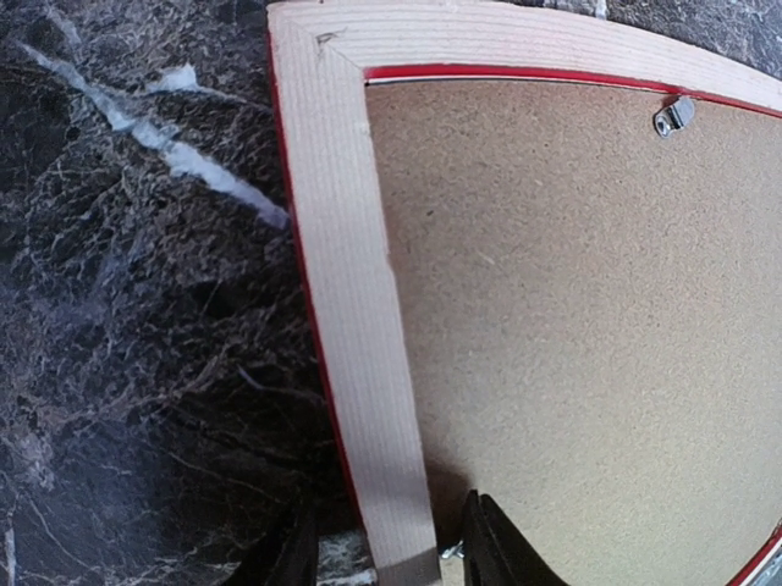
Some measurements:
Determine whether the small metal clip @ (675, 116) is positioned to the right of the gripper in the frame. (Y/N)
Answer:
Y.
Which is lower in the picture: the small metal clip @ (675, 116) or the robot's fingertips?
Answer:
The robot's fingertips.
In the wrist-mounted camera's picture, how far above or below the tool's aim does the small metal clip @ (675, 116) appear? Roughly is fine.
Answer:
97mm up.
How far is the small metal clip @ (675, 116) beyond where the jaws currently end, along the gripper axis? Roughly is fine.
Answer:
53mm.
